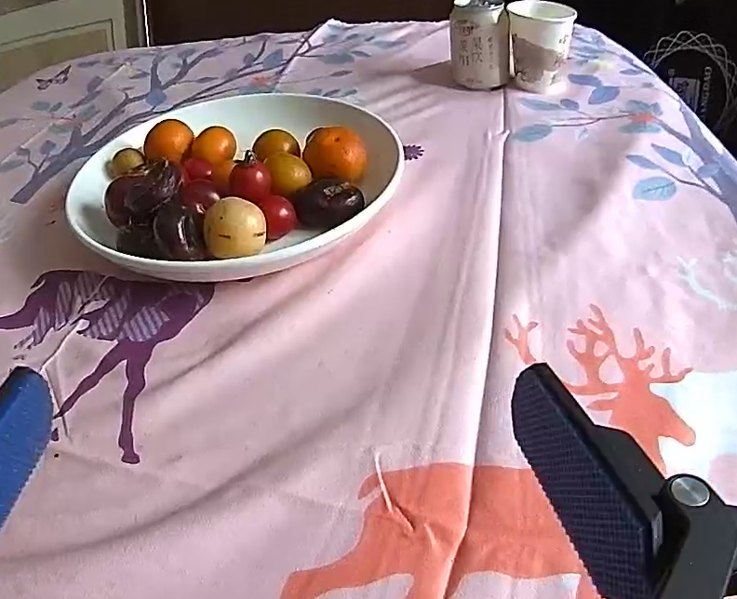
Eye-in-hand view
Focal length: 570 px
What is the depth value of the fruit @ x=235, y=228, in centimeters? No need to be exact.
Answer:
34 cm.
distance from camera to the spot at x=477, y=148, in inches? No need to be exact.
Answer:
19 in.
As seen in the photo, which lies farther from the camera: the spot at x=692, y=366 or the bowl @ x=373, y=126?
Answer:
The bowl @ x=373, y=126.
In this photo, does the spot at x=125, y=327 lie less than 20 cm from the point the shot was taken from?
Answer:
No.
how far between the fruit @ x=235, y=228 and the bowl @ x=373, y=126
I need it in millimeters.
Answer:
172 mm.
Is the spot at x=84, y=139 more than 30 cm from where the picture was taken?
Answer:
Yes.
